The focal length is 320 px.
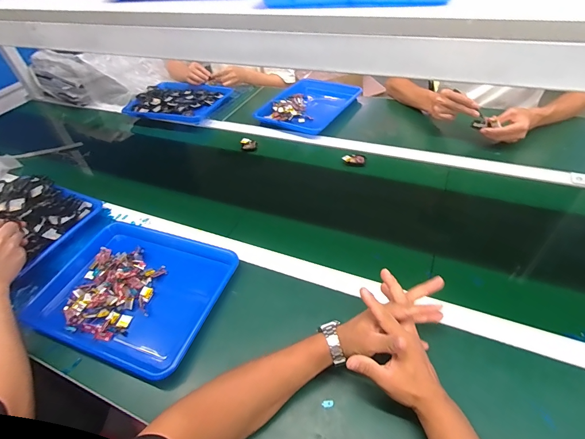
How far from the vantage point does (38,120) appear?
3.987 feet

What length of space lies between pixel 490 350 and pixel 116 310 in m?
0.607

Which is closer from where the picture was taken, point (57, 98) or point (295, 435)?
point (295, 435)

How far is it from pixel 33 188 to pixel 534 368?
1014mm

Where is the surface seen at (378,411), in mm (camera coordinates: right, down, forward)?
(118, 262, 440)

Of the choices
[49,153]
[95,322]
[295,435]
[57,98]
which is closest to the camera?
[295,435]

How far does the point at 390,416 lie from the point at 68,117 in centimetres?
147.3

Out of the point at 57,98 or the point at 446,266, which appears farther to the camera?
the point at 57,98

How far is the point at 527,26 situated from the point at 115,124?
133.9cm

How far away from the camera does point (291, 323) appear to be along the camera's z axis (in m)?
0.590

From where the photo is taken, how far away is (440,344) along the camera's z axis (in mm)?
521

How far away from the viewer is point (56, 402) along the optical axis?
668mm

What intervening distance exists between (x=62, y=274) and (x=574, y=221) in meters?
1.134

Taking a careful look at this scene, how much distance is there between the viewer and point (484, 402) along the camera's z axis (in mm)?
453

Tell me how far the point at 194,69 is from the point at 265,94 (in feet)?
0.831

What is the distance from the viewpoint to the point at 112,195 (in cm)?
90.1

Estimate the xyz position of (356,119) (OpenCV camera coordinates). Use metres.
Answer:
(0.208, -0.323, 1.045)

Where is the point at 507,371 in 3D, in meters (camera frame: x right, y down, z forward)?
(0.302, 0.213, 0.452)

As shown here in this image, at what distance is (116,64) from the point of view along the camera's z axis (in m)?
1.154

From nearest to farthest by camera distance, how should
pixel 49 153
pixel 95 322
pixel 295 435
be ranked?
pixel 295 435, pixel 95 322, pixel 49 153

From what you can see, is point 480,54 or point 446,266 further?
point 446,266

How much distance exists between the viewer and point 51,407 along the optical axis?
663mm

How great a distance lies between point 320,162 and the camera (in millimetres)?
867
